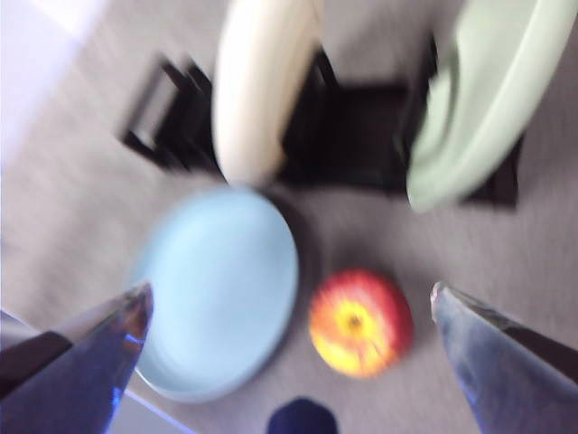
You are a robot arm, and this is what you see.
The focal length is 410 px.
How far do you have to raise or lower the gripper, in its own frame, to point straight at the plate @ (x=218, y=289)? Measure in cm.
down 14.3 cm

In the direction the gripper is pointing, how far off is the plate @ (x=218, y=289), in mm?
237 mm

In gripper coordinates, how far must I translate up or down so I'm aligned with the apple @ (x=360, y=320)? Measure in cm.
down 9.0 cm

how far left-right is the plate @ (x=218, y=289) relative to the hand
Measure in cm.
left 7.7 cm

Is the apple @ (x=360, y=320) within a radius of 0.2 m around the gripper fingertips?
yes

